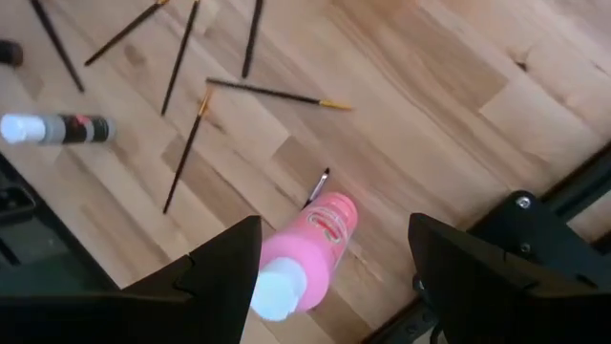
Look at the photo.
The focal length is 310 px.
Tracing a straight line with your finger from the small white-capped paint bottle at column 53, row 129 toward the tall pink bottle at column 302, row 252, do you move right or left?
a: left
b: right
b
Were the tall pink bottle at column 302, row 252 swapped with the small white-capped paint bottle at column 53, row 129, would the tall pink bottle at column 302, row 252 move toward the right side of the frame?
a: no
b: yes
a
